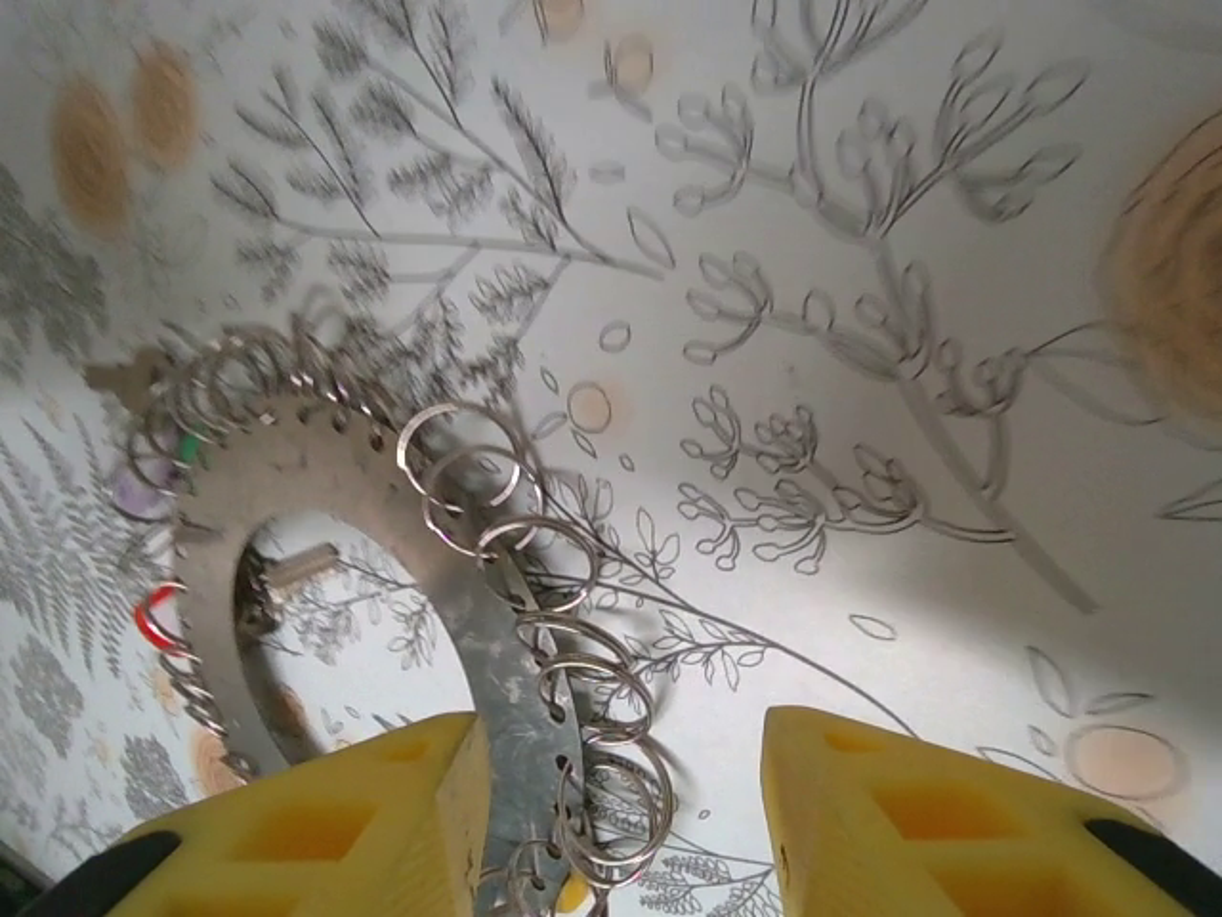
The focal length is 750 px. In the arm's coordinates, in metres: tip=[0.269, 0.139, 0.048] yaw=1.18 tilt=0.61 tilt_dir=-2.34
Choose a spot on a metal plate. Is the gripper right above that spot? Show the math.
Metal plate: at (291, 467)
Where the gripper would land: (749, 625)
Offset right in the image ≈ -0.110 m
Offset up in the image ≈ 0.017 m
Image right, in the arm's axes = (cos(yaw), sin(yaw)) = (cos(1.18), sin(1.18)) = (0.381, 0.925)
Image up, in the arm's axes = (-sin(yaw), cos(yaw)) = (-0.925, 0.381)
Move = offset right · image right + offset up · image up = -0.110 · (0.381, 0.925) + 0.017 · (-0.925, 0.381) = (-0.058, -0.095) m
New position = tip + move = (0.269, 0.139) + (-0.058, -0.095) = (0.211, 0.044) m
Length of the move = √((-0.058)² + (-0.095)²) = 0.111 m
Lined up (within 0.02 m)? 0.111 ≥ 0.02, so no
